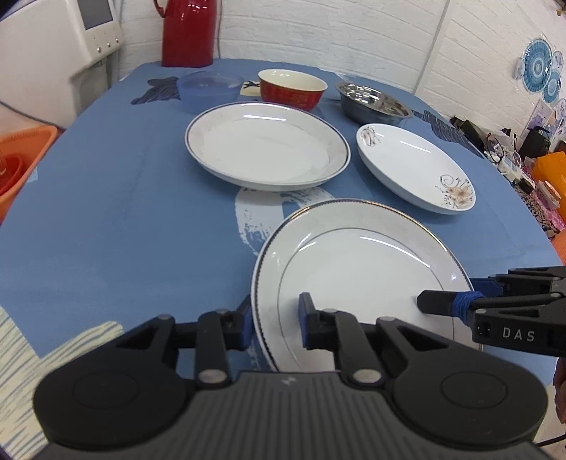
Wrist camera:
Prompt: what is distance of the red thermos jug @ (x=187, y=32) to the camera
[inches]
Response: 17.3

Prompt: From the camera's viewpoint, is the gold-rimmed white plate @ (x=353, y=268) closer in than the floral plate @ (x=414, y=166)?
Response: yes

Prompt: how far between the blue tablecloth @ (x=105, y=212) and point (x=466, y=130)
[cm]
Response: 110.6

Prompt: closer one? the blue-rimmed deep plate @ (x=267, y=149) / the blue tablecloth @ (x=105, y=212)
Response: blue tablecloth

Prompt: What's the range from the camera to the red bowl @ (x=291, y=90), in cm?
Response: 32.3

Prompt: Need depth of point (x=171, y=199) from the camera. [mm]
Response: 219

